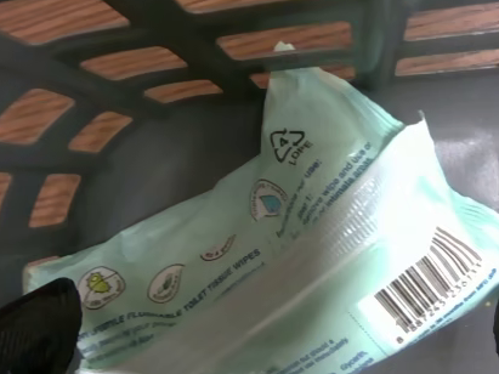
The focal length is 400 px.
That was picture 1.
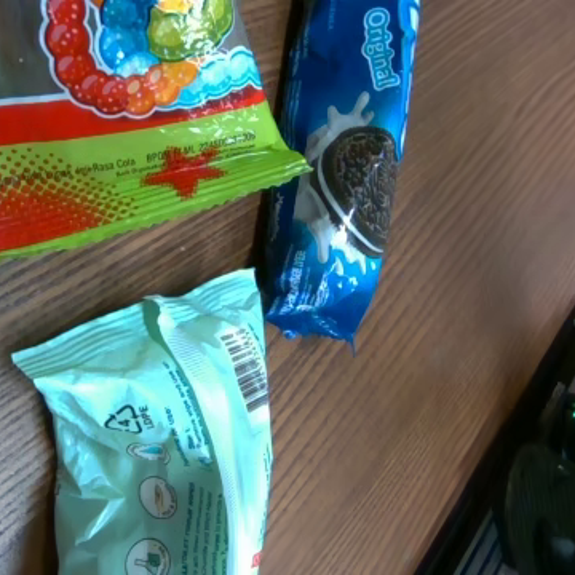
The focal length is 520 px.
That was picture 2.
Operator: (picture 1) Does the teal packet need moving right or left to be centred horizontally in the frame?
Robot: left
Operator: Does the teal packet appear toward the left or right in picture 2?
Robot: left
